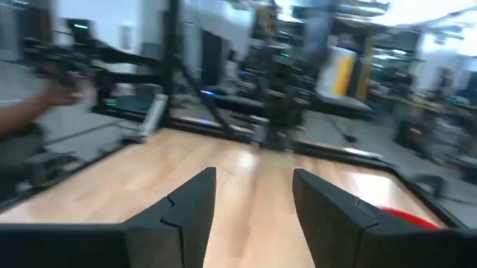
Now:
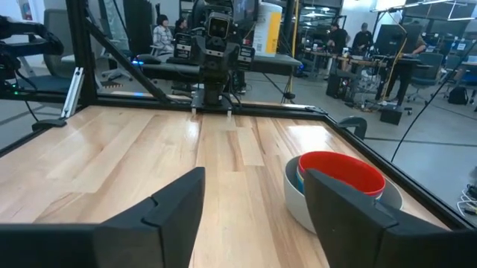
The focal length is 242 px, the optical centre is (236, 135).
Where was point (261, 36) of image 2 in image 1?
[328, 78]
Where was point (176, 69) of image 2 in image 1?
[242, 103]
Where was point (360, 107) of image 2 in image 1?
[435, 160]
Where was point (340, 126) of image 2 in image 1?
[412, 181]
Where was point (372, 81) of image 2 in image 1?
[453, 133]
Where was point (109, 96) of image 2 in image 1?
[182, 121]
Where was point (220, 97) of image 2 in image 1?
[280, 134]
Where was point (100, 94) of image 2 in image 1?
[174, 119]
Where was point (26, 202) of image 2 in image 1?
[109, 207]
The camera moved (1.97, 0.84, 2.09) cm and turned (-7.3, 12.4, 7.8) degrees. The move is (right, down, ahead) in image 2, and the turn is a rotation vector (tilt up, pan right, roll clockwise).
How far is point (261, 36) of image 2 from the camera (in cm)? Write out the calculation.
Same point in image 1: (328, 78)
Lens distortion: small
Without the rotation = (328, 78) rotated by (7.3, -12.4, -7.8) degrees = (264, 40)
Disparity in y = 40 − 36 = 4 px, too small to triangulate
Depth ≈ 110.0 cm
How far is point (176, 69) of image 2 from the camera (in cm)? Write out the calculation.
Same point in image 1: (242, 103)
Lens distortion: small
Without the rotation = (242, 103) rotated by (7.3, -12.4, -7.8) degrees = (182, 73)
Disparity in x = 182 − 176 = 6 px, too small to triangulate
Depth ≈ 111.2 cm
